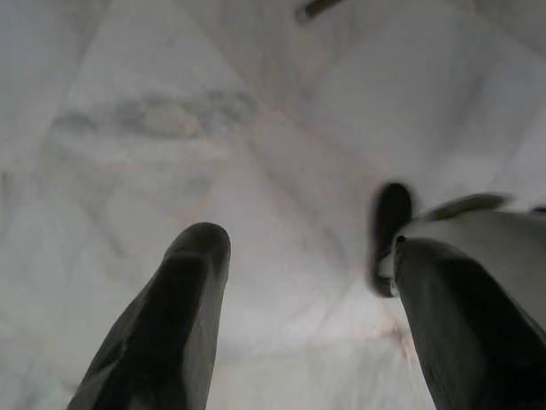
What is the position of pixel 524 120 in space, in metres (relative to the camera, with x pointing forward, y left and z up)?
(0.598, -0.427, 0.143)

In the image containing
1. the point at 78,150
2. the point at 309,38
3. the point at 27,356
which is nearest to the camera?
the point at 309,38

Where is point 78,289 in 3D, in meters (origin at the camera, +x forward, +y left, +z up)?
(0.751, 0.405, -0.175)

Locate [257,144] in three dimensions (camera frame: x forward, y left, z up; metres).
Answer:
(0.655, 0.029, 0.109)

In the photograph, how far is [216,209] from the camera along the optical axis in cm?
67.7

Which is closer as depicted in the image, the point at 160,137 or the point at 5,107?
the point at 160,137

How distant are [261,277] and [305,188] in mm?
188

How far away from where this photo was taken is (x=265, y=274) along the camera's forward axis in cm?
67.8

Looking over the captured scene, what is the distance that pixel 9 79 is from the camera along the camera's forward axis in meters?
0.769

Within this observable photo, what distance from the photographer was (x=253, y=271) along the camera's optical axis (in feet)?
2.233

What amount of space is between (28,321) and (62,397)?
7.31 inches

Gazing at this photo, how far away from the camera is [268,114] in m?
0.648

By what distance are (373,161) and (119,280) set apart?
546 millimetres

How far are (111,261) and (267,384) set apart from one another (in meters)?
0.395

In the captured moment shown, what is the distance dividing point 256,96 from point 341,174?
8.10 inches

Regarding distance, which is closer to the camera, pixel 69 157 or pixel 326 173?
pixel 326 173

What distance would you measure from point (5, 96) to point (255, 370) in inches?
30.27

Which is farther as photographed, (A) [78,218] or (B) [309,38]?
(A) [78,218]

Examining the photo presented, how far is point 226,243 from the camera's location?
9.8 cm

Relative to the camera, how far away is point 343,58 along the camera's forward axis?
622 mm

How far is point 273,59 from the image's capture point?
2.095ft

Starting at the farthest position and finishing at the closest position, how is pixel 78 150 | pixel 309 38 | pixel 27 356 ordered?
pixel 27 356 → pixel 78 150 → pixel 309 38

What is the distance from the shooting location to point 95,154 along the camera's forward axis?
0.701m
